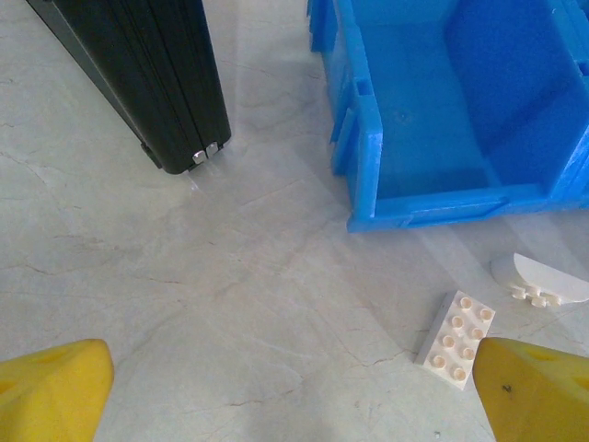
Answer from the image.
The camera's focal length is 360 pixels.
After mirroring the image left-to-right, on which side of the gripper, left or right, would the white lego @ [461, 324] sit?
Left.
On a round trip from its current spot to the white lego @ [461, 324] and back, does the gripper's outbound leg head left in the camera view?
No.
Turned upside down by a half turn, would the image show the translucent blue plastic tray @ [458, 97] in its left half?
Yes.
